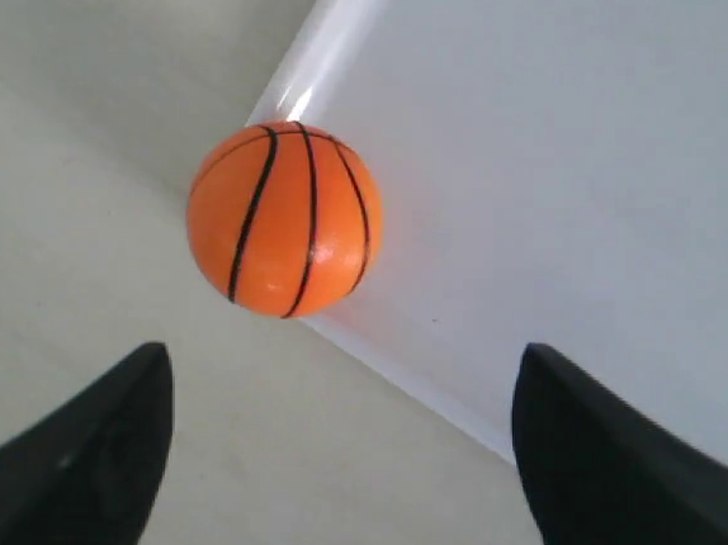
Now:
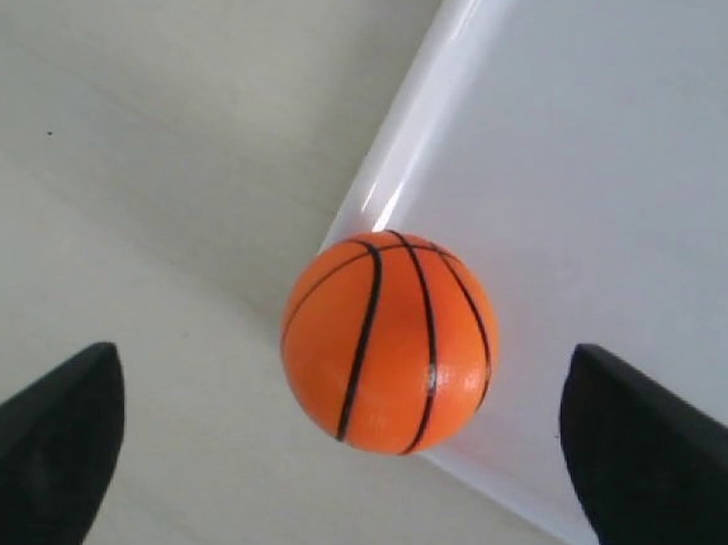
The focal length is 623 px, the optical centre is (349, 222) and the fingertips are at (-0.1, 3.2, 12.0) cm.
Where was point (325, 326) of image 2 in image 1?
[221, 197]
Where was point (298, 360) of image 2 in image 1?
[198, 227]
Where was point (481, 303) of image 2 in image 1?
[367, 190]
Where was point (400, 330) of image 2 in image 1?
[287, 205]
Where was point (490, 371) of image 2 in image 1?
[369, 252]
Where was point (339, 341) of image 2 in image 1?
[232, 212]
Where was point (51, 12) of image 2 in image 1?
out of view
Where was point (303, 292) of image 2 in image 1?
[207, 166]
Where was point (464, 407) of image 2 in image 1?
[343, 281]
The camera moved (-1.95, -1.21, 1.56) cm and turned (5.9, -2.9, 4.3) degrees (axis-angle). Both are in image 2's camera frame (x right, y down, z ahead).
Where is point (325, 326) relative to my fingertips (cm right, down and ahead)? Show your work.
Same point in image 1: (221, 197)
Lens distortion: small
Without the rotation = (221, 197) rotated by (-5.9, 2.9, -4.3) degrees = (254, 270)
Parallax in x = 254 - 325 = -71 px
Pixels from centre = 254 - 349 = -95 px
Depth = (focal length · move right - pixels from centre · move ahead) / parallax = (623 · (-1.95) - (-95) · 1.56) / (-71) = (-1214.85 - (-148.2)) / (-71) = -1066.65 / (-71) = 15.0 cm
Right of the camera = (x - centre x) · depth / focal length = (325 - 349) · 15.0 / 623 = -0.6 cm
Down from the camera = (y - centre y) · depth / focal length = (326 - 222) · 15.0 / 623 = 2.5 cm
From the fingertips = (right, down, depth) - fingertips = (-0.6, 2.5, 15.0) - (-0.1, 3.2, 12.0) = (-0.5, -0.7, 3.0) cm
Between the fingers? no
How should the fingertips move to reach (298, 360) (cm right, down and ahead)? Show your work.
Same point in image 1: (198, 227)
Lens distortion: small
Without the rotation = (198, 227) rotated by (-5.9, 2.9, -4.3) degrees = (233, 301)
Parallax in x = 233 - 298 = -65 px
Pixels from centre = 233 - 349 = -116 px
Depth = (focal length · move right - pixels from centre · move ahead) / parallax = (623 · (-1.95) - (-116) · 1.56) / (-65) = (-1214.85 - (-180.96)) / (-65) = -1033.89 / (-65) = 15.9 cm
Right of the camera = (x - centre x) · depth / focal length = (298 - 349) · 15.9 / 623 = -1.3 cm
Down from the camera = (y - centre y) · depth / focal length = (360 - 222) · 15.9 / 623 = 3.5 cm
From the fingertips = (right, down, depth) - fingertips = (-1.3, 3.5, 15.9) - (-0.1, 3.2, 12.0) = (-1.2, 0.3, 3.9) cm
Between the fingers? no
